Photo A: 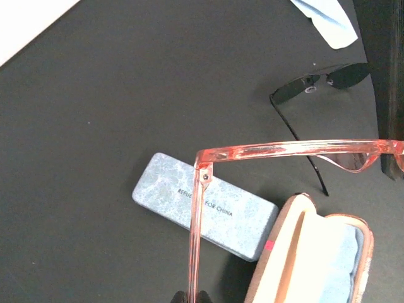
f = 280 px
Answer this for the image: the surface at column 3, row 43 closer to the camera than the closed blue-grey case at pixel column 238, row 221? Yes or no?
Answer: no
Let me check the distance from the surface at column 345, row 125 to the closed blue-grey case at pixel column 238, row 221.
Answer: 20.6 cm
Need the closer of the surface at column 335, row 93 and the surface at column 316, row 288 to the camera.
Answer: the surface at column 316, row 288
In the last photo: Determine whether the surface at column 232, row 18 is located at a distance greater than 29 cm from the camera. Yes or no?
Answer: yes
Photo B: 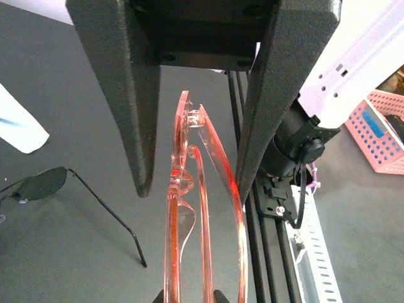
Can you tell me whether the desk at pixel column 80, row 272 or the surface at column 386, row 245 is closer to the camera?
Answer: the desk at pixel column 80, row 272
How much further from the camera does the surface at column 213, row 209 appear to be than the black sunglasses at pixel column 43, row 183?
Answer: 10.9 cm
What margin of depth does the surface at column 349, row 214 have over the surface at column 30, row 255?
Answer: 23.2 cm
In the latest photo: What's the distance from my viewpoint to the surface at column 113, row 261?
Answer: 30.9 cm
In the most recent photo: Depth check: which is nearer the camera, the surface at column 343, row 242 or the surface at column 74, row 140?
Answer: the surface at column 74, row 140
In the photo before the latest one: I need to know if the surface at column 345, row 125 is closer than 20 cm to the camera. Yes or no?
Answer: no
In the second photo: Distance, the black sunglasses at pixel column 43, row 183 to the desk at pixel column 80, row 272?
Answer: 10.6 cm
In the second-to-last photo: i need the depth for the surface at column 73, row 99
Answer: 39.6 cm
